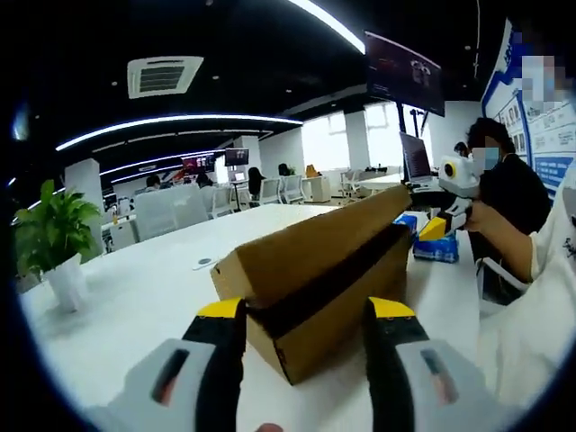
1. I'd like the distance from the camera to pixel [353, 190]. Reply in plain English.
The depth is 459 cm.
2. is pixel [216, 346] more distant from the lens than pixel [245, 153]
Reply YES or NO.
NO
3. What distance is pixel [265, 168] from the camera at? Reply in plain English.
Approximately 632 cm.
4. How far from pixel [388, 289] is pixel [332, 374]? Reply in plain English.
Roughly 16 cm.
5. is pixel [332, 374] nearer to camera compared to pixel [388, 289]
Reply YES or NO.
YES
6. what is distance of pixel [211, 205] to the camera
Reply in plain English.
It's about 255 cm away.
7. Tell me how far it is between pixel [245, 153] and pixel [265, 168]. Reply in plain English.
Straight line: 271 cm.
